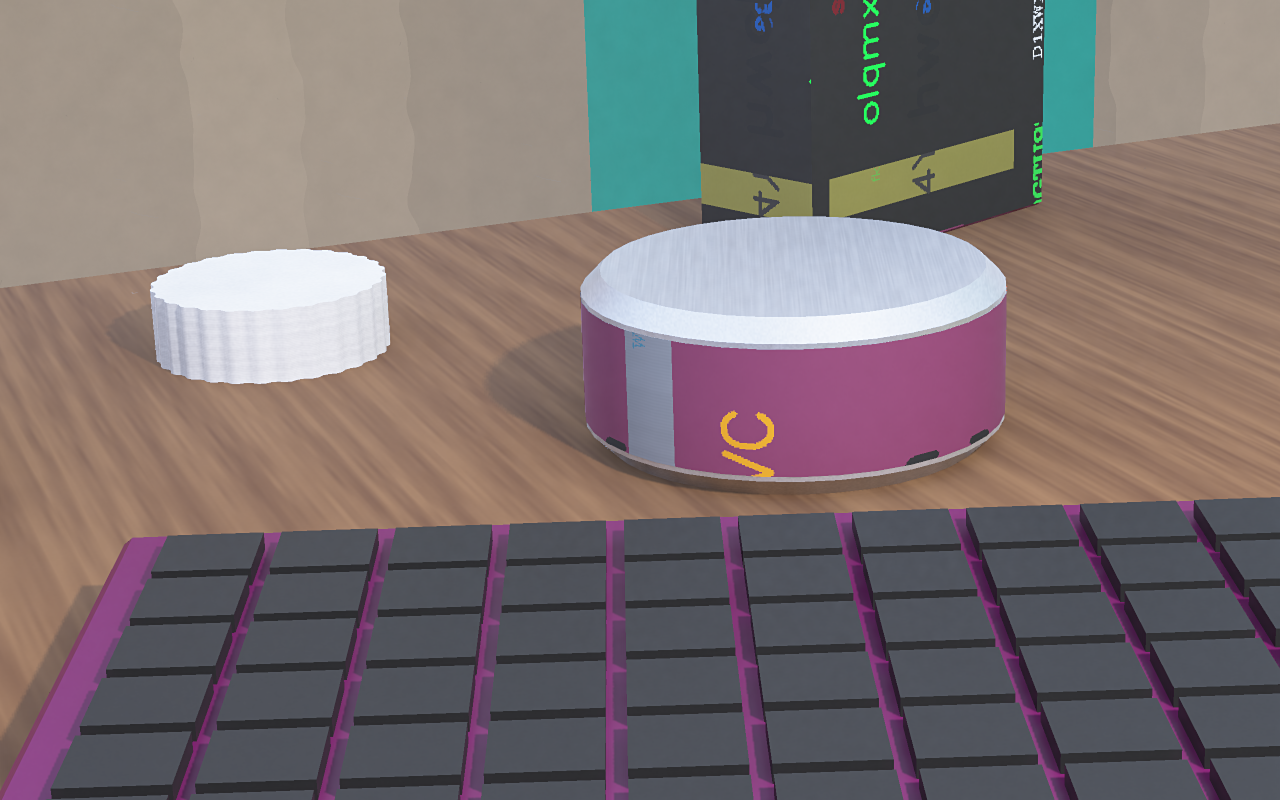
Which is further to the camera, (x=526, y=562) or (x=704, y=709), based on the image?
(x=526, y=562)

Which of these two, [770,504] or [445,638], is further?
[770,504]

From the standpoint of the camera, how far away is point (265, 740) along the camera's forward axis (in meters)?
0.341

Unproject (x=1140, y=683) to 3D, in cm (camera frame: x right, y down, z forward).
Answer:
(7.0, 4.0, 34.9)

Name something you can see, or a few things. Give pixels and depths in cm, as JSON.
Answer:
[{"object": "cap", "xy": [270, 316], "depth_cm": 54.8}]

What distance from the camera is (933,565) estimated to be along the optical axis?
1.289 feet

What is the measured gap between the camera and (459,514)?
47.0 centimetres

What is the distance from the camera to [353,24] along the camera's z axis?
3.782 m

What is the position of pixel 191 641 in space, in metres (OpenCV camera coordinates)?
(-0.067, 0.036, 0.374)

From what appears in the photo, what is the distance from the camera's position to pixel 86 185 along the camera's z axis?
3754mm

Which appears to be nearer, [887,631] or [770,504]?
[887,631]

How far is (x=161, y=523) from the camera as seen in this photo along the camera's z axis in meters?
0.470

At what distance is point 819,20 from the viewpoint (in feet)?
1.986

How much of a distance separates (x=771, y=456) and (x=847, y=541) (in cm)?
5.8

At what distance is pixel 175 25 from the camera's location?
371.7cm

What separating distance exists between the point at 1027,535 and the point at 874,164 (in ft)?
0.791

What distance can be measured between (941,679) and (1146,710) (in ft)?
0.096

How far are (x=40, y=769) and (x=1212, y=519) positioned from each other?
0.623 ft
